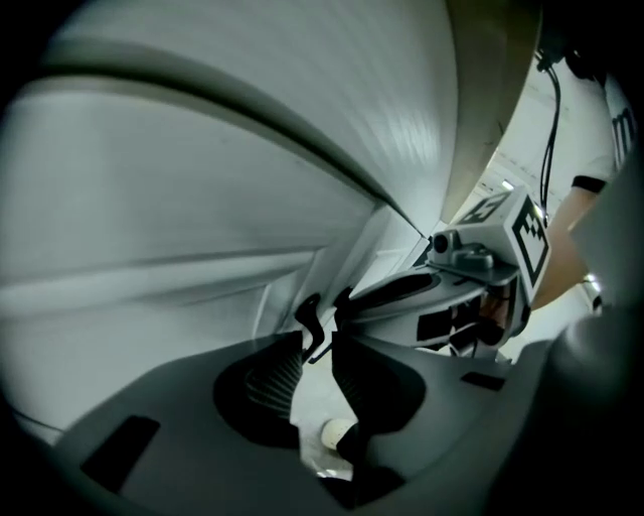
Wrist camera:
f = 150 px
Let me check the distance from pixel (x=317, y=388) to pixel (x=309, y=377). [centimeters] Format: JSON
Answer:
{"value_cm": 6.0}
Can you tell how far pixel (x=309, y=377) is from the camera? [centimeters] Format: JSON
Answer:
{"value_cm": 55.9}
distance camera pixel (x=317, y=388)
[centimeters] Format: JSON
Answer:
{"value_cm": 53.1}
